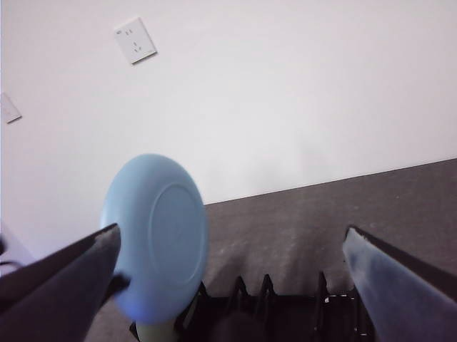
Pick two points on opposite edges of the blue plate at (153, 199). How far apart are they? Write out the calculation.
Real size ~ 18.6 cm
Edge pixels: (140, 155), (173, 317)
Size in pixels = sqrt((173 - 140)**2 + (317 - 155)**2) = 165 px
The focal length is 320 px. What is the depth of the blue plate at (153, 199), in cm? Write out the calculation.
Depth = focal length * real size / size in pixels = 320 * 18.6 / 165 = 36.1 cm
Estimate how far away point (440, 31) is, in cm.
63.4
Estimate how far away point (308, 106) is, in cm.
78.7
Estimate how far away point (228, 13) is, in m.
0.72
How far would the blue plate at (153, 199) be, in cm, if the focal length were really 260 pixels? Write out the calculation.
Depth = focal length * real size / size in pixels = 260 * 18.6 / 165 = 29.3 cm
